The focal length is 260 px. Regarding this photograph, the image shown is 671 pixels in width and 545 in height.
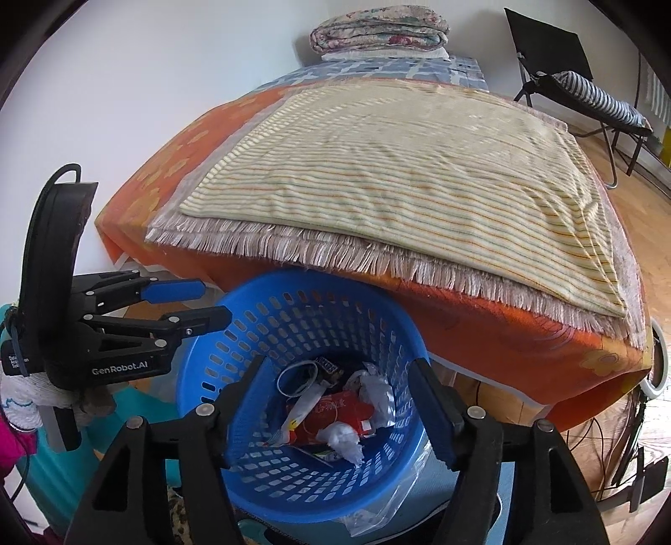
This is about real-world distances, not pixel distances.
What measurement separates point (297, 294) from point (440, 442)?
9.81 inches

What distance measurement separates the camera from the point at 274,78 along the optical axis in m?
0.97

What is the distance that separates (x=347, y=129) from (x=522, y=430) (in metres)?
0.38

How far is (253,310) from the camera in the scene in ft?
0.99

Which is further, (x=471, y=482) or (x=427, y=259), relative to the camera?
(x=427, y=259)

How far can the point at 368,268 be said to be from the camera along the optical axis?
0.20 metres

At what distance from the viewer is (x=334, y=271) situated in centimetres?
20.5

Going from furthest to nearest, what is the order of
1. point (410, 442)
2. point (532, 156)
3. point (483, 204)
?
point (532, 156)
point (483, 204)
point (410, 442)

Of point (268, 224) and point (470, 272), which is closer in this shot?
point (470, 272)

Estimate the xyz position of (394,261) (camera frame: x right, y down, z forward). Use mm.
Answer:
(44, -23, 193)

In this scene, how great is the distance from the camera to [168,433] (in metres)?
0.06

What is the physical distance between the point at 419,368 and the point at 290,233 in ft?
0.55

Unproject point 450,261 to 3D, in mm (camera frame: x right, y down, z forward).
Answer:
(87, -23, 183)

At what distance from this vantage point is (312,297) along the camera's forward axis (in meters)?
0.30

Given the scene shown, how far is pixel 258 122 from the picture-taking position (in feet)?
1.36

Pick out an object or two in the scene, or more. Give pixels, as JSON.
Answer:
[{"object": "white ring", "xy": [299, 378]}]

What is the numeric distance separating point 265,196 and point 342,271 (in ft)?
0.43

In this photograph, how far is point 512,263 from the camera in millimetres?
168
